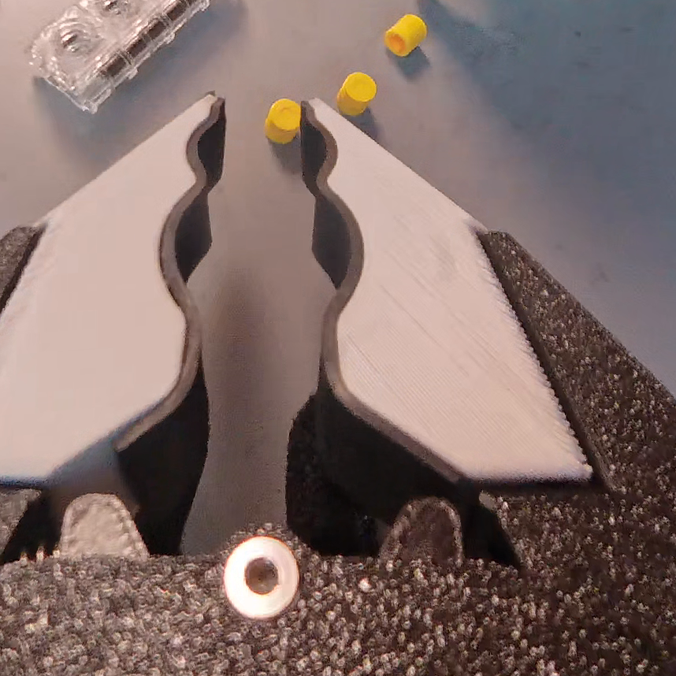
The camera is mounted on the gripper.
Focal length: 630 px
**Question:** Please tell me whether the surface at [151, 458] or the surface at [372, 200] is farther from the camera.
**Answer:** the surface at [372, 200]

**Question:** How far away from the viewer does the surface at [503, 581] sit?
**Answer:** approx. 6.1 centimetres

**Question:** Need the farther of the surface at [487, 480] and the surface at [466, 239] from the camera.
**Answer:** the surface at [466, 239]

**Question:** distance from the surface at [487, 480] to the surface at [339, 479]?
**Answer:** approx. 2.1 centimetres

**Question:** What's the depth to the surface at [339, 479]?
**Answer:** approx. 8.6 centimetres

**Question:** Using depth, how far is the surface at [509, 385] from the surface at [372, 200]?
**Answer:** approx. 3.8 centimetres

